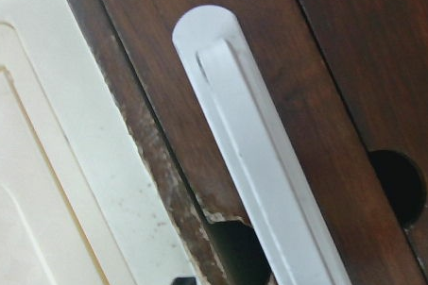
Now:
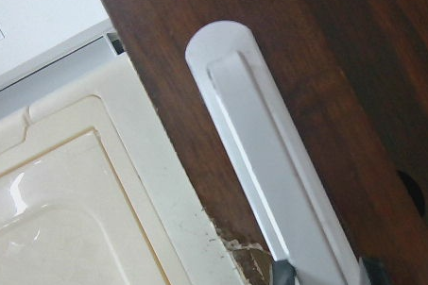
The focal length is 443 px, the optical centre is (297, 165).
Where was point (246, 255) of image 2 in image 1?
[204, 246]
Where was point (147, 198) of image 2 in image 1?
[77, 167]
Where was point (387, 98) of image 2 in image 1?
[393, 59]
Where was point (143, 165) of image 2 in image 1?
[71, 123]
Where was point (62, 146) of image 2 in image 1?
out of view
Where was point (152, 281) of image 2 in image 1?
[82, 272]
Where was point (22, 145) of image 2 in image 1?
out of view
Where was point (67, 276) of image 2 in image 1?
out of view
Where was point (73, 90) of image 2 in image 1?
out of view
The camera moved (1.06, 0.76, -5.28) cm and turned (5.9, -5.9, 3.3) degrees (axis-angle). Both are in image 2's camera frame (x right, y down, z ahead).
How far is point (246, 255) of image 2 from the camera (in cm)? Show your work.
In image 1: (204, 246)
Lens distortion: small
Corrected for the turn = (204, 246) rotated by (-5.9, 5.9, -3.3) degrees = (255, 297)
Disparity in y = 297 - 255 = 42 px
Pixels from centre = 297 - 165 = 132 px
Depth = (focal length · move down - pixels from centre · move ahead) / disparity = (443 · 0.76 - 132 · (-5.28)) / 42 = (336.68 - (-696.96)) / 42 = 1033.64 / 42 = 24.6 cm
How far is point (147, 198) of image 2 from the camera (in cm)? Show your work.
In image 1: (77, 167)
Lens distortion: small
Corrected for the turn = (77, 167) rotated by (-5.9, 5.9, -3.3) degrees = (132, 223)
Disparity in y = 223 - 198 = 25 px
Pixels from centre = 223 - 165 = 58 px
Depth = (focal length · move down - pixels from centre · move ahead) / disparity = (443 · 0.76 - 58 · (-5.28)) / 25 = (336.68 - (-306.24)) / 25 = 642.92 / 25 = 25.7 cm
